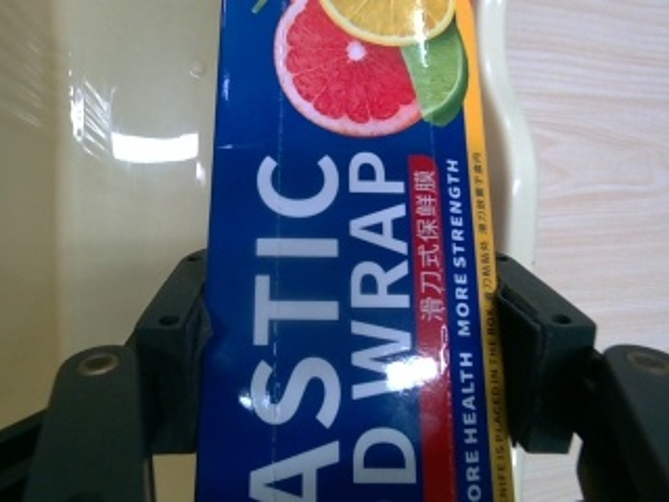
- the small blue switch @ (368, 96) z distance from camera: no small blue switch in view
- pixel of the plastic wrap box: (345, 314)
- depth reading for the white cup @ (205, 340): not visible
